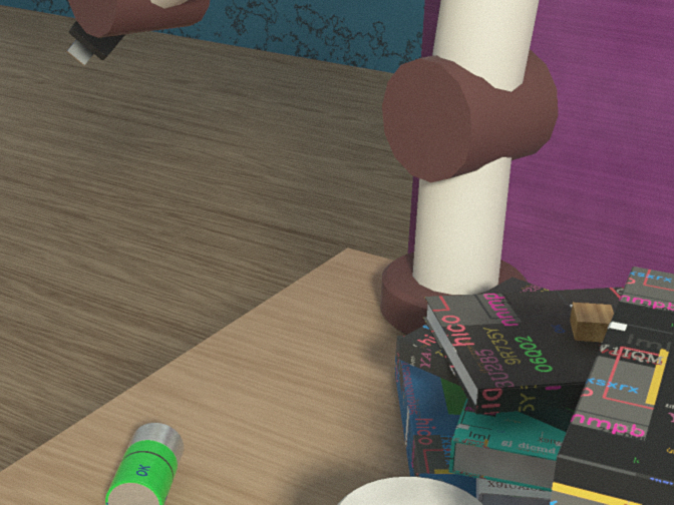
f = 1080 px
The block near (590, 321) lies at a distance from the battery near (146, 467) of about 27.6 cm.
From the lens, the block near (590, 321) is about 64.5 cm away.
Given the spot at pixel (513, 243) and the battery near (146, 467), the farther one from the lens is the spot at pixel (513, 243).
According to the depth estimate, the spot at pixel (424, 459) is 64.7 cm from the camera.
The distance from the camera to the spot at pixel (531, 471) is 59.6 cm.
